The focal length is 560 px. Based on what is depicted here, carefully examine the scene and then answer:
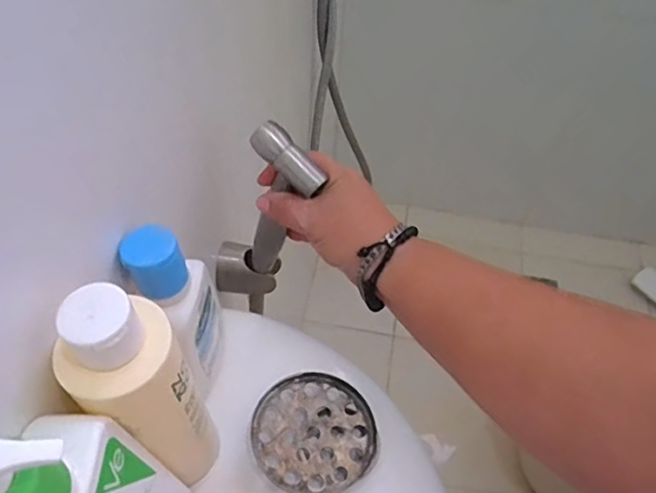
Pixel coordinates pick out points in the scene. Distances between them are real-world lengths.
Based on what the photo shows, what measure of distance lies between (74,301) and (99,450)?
57 millimetres

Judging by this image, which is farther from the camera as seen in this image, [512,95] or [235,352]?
[512,95]

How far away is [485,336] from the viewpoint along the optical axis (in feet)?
1.011

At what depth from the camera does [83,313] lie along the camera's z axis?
206 millimetres

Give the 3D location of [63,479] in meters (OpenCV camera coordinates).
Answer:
(-0.090, 0.080, 0.192)

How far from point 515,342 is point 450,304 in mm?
43

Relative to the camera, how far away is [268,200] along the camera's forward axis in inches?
14.89

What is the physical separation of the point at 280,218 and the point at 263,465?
6.10 inches

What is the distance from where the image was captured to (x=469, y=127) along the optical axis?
1211 millimetres

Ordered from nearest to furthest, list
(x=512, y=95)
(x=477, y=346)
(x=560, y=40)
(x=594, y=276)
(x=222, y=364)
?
(x=477, y=346), (x=222, y=364), (x=560, y=40), (x=512, y=95), (x=594, y=276)

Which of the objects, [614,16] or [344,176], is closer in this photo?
[344,176]

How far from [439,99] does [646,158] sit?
1.484ft

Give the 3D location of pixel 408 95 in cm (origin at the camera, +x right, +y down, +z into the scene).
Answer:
(18.3, -34.3, 126.7)

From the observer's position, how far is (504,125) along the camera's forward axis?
3.656 ft

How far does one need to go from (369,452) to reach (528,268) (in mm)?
1142

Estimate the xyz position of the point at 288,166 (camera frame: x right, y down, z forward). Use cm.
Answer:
(-2.6, -5.2, 36.5)

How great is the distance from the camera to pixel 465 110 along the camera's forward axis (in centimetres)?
118.3

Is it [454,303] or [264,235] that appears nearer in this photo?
[454,303]

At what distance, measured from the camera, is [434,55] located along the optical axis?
1.126 m

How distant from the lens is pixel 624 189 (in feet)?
3.379

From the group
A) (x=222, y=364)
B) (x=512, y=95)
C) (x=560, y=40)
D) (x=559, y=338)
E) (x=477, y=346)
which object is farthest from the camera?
(x=512, y=95)

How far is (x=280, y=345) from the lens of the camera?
1.223 feet

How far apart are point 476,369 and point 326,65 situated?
1.941 feet
